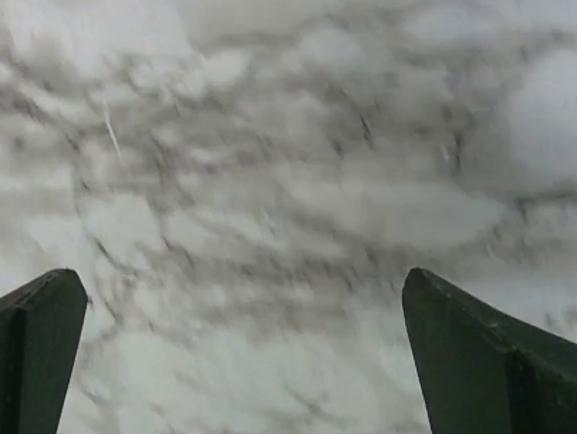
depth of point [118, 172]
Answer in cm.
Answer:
24 centimetres
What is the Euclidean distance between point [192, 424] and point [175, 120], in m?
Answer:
0.16 metres
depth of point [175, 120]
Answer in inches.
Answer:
9 inches
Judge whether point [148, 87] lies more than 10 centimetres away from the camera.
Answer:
Yep
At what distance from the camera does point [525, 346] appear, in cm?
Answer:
9 centimetres
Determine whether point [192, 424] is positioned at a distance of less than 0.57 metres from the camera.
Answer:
Yep
